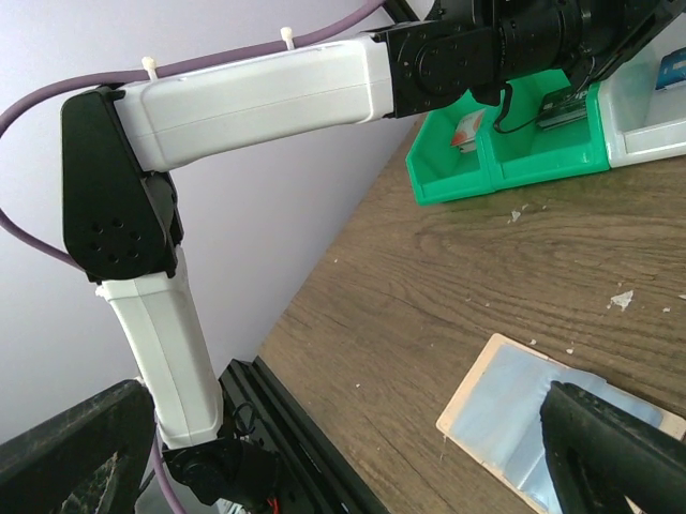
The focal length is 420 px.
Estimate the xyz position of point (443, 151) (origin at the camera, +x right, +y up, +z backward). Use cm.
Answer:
(14.6, 15.1, -59.7)

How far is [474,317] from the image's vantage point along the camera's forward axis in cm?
43.2

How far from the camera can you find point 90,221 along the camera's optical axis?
0.890ft

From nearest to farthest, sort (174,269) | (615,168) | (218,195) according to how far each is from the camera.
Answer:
(174,269)
(615,168)
(218,195)

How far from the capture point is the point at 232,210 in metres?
0.73

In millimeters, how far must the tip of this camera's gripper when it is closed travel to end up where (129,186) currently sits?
235

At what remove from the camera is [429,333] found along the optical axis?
18.23 inches

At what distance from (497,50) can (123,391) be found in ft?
1.03

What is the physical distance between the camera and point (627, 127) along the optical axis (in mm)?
386

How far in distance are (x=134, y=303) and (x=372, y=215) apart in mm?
456

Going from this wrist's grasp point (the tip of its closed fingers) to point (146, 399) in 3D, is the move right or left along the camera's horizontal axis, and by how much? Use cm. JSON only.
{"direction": "left", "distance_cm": 4.5}

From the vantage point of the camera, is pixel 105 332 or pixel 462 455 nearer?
pixel 462 455

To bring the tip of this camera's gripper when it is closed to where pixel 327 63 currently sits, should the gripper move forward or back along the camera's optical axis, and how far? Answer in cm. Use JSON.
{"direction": "forward", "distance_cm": 18.0}

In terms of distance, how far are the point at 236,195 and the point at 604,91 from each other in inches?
21.78

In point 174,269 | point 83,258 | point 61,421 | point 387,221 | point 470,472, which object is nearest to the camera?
point 61,421

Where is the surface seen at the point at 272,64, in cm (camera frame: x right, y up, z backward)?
(-4.4, 12.5, -27.1)

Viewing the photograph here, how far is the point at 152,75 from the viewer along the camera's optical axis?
272mm

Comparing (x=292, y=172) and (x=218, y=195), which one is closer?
(x=218, y=195)

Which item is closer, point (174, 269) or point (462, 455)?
point (174, 269)

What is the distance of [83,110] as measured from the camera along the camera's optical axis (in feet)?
0.80

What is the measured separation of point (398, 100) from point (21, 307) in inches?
24.70

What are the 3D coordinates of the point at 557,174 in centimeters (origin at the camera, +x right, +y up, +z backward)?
(22.0, 8.4, -42.2)

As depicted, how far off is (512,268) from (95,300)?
1.996 ft

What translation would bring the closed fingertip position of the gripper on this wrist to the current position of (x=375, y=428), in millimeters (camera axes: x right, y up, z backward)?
(35, -147, -344)

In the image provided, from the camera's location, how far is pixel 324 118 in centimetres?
29.1

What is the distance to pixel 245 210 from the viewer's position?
742 mm

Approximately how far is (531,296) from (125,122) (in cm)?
36.6
